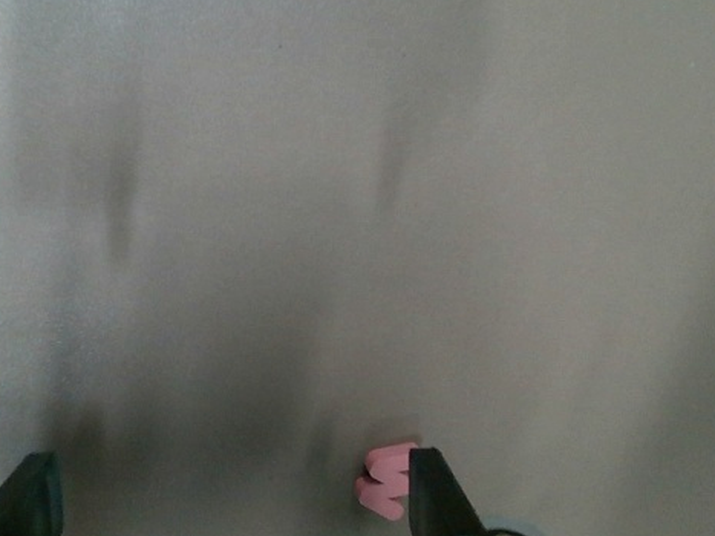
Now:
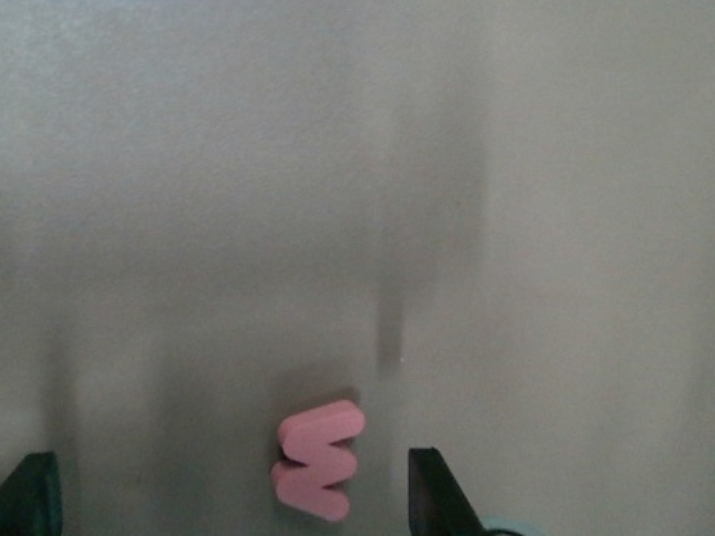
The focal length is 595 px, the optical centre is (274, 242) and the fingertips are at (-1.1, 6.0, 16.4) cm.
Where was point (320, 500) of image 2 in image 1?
[386, 506]
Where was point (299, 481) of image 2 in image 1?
[375, 493]
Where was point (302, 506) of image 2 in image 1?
[374, 508]
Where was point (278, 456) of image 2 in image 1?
[363, 473]
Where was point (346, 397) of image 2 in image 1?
[413, 439]
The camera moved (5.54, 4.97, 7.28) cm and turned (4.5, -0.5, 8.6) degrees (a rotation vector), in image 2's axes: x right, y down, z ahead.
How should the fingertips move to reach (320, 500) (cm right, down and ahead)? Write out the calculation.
Same point in image 1: (386, 506)
Lens distortion: small
Corrected for the turn = (386, 506) rotated by (-4.5, 0.5, -8.6) degrees = (439, 543)
Parallax in x = 439 - 320 = 119 px
Pixels from centre = 439 - 274 = 165 px
Depth = (focal length * move right - pixels from centre * move ahead) / parallax = (595 * 5.54 - 165 * 7.28) / 119 = (3296.3 - 1201.2) / 119 = 2095.1 / 119 = 17.6 cm
Right of the camera = (x - centre x) * depth / focal length = (320 - 274) * 17.6 / 595 = 1.4 cm
Down from the camera = (y - centre y) * depth / focal length = (500 - 242) * 17.6 / 595 = 7.6 cm
From the fingertips = (right, down, depth) - fingertips = (1.4, 7.6, 17.6) - (-1.1, 6.0, 16.4) = (2.5, 1.6, 1.2) cm
Between the fingers? no
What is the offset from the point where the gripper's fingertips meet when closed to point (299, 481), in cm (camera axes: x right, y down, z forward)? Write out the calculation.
Same point in image 1: (375, 493)
Lens distortion: small
Corrected for the turn = (375, 493) rotated by (-4.5, 0.5, -8.6) degrees = (426, 531)
Parallax in x = 426 - 299 = 127 px
Pixels from centre = 426 - 274 = 152 px
Depth = (focal length * move right - pixels from centre * move ahead) / parallax = (595 * 5.54 - 152 * 7.28) / 127 = (3296.3 - 1106.56) / 127 = 2189.74 / 127 = 17.2 cm
Right of the camera = (x - centre x) * depth / focal length = (299 - 274) * 17.2 / 595 = 0.7 cm
Down from the camera = (y - centre y) * depth / focal length = (481 - 242) * 17.2 / 595 = 6.9 cm
From the fingertips = (right, down, depth) - fingertips = (0.7, 6.9, 17.2) - (-1.1, 6.0, 16.4) = (1.8, 0.9, 0.8) cm
Between the fingers? maybe
